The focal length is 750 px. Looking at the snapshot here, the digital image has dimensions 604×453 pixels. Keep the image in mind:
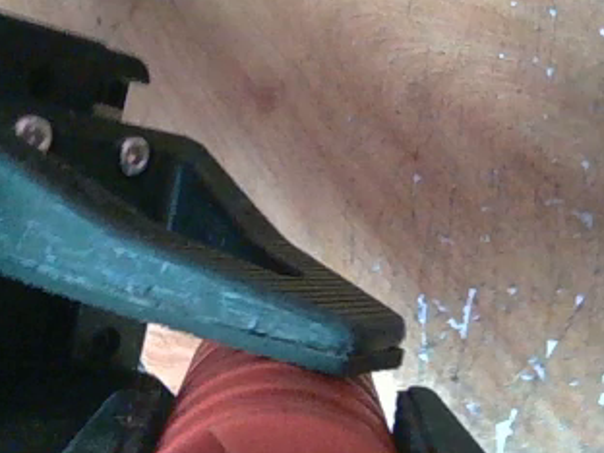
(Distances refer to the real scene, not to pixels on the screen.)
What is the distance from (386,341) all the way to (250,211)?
45 mm

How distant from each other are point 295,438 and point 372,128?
0.741 ft

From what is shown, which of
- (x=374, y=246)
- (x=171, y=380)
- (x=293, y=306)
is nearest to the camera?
(x=293, y=306)

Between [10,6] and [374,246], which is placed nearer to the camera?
[374,246]

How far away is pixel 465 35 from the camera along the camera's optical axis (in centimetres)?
28.0

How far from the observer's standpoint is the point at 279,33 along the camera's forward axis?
13.35 inches

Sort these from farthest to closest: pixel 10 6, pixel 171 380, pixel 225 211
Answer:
pixel 10 6, pixel 171 380, pixel 225 211

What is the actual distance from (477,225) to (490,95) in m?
0.048

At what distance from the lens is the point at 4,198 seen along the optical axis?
97 mm

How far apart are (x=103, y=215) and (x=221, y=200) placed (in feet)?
0.123

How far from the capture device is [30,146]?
0.104 m

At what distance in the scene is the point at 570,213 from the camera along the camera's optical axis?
9.40 inches

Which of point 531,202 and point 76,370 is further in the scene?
point 531,202

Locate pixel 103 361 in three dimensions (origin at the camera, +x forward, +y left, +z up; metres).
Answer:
(0.154, 0.040, -0.027)

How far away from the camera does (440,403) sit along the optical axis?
0.087 metres

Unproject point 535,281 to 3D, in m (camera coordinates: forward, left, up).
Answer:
(0.240, -0.073, -0.017)

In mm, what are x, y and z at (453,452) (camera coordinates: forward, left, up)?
(75, -15, -22)

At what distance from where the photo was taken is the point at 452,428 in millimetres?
80

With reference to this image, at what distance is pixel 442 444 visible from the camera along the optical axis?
0.077 meters

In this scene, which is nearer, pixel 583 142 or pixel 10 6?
pixel 583 142

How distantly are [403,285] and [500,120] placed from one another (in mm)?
66

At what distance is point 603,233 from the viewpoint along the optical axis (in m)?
0.231

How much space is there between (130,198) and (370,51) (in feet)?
0.633
